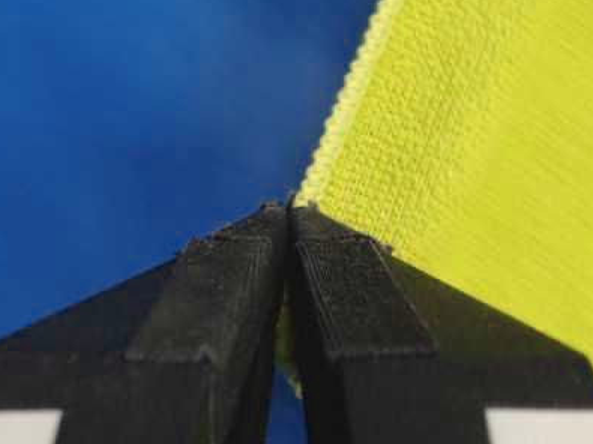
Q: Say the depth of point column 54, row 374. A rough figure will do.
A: Close to 92 mm.
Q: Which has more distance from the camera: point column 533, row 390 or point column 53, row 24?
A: Point column 53, row 24, by depth.
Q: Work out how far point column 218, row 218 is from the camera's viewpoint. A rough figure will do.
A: Its depth is about 215 mm.
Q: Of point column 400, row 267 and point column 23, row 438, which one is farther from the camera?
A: The farther one is point column 400, row 267.
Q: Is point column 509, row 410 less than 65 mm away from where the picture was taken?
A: No.
